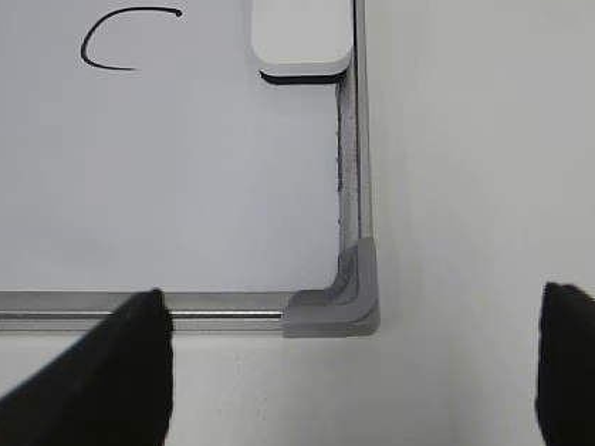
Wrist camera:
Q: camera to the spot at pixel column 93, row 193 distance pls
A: Looks like 39.3 centimetres.
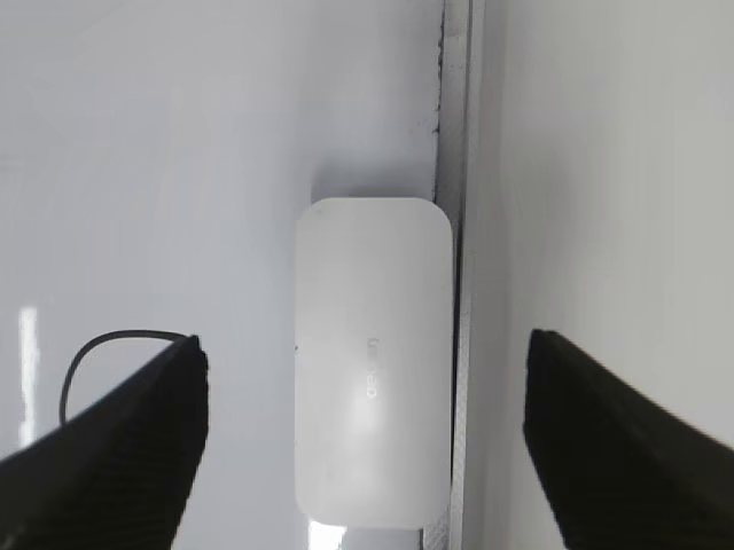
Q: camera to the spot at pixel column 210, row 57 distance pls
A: Looks like 26.1 centimetres.
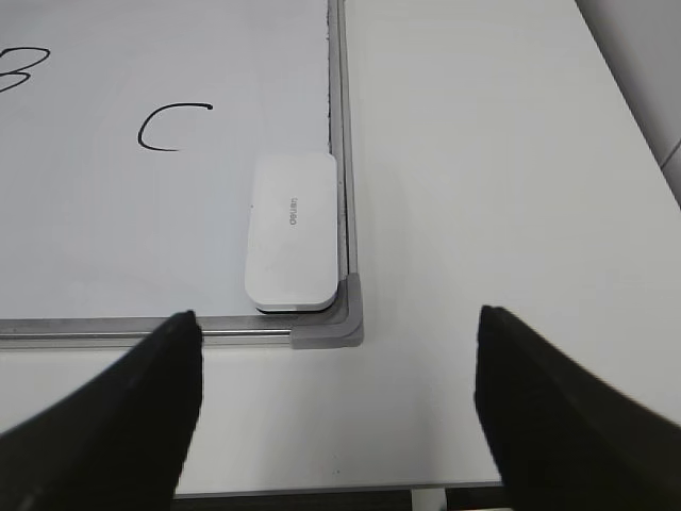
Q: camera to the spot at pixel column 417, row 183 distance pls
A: Looks like 42.6 centimetres.
